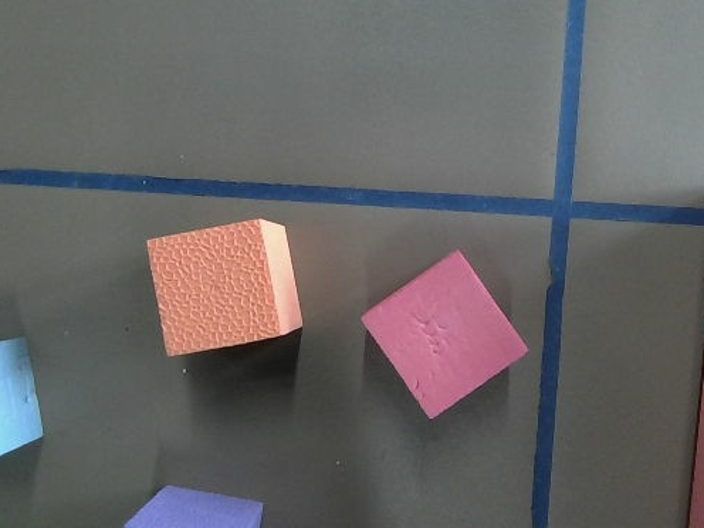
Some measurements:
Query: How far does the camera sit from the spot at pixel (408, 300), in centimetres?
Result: Maybe 32.4 centimetres.
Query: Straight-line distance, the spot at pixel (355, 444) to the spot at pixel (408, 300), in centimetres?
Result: Around 11.0 centimetres.
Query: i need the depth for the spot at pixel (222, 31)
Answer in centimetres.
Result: 39.2 centimetres, roughly.
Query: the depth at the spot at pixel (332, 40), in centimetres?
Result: Looks like 38.6 centimetres.
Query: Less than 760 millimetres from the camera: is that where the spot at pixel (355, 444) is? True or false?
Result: True.
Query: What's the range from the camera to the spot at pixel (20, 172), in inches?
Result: I'd estimate 15.9 inches.
